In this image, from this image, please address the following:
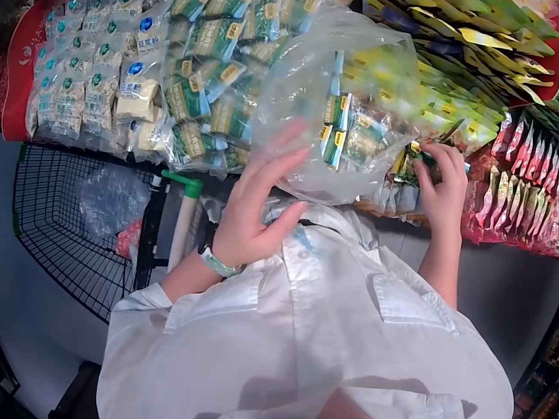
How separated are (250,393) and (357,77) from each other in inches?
14.76

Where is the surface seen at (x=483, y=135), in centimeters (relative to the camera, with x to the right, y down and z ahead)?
(33.7, -13.4, 34.0)

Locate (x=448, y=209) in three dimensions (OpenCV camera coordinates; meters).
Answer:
(0.238, -0.002, 0.324)

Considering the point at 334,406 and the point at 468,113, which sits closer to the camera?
the point at 334,406

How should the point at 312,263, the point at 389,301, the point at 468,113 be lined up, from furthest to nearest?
the point at 468,113, the point at 312,263, the point at 389,301

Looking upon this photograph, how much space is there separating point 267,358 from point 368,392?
7.7cm

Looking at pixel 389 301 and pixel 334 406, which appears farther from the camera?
pixel 389 301

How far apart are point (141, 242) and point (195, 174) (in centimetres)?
56.1

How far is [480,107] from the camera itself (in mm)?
315

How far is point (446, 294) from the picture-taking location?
0.349 m

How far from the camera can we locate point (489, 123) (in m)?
0.326

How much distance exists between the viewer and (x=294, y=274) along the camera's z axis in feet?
0.922

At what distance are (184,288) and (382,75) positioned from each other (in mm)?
386

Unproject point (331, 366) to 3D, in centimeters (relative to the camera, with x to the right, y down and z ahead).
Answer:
(3.4, 11.5, 16.8)

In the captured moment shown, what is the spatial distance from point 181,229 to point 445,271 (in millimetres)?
458

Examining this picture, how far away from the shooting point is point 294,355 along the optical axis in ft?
0.577

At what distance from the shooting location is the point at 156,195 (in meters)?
0.941

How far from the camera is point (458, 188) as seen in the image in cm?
31.2

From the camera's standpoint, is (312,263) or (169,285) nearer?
(312,263)

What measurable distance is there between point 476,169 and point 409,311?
326 millimetres

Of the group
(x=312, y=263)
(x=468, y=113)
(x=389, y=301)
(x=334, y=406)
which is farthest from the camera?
(x=468, y=113)

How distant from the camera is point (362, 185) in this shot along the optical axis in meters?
0.304

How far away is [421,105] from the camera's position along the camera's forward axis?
12.66 inches
